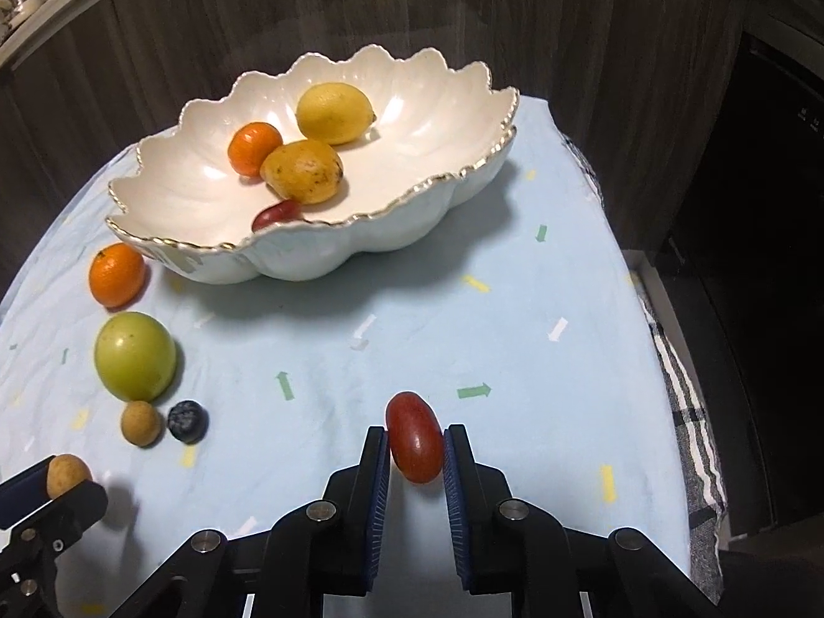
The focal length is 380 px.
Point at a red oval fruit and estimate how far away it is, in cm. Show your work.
Location: (414, 434)
Endpoints: (406, 391), (424, 483)
Span in the image = sqrt((424 - 406)^2 + (483 - 391)^2) = 94 px
True span: about 3.0 cm
Depth = focal length * true span / span in the image = 380 * 3.0 / 94 = 12.1 cm
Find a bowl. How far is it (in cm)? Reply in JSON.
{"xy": [438, 139], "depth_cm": 27.1}
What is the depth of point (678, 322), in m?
0.649
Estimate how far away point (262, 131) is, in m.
0.246
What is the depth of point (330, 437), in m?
0.161
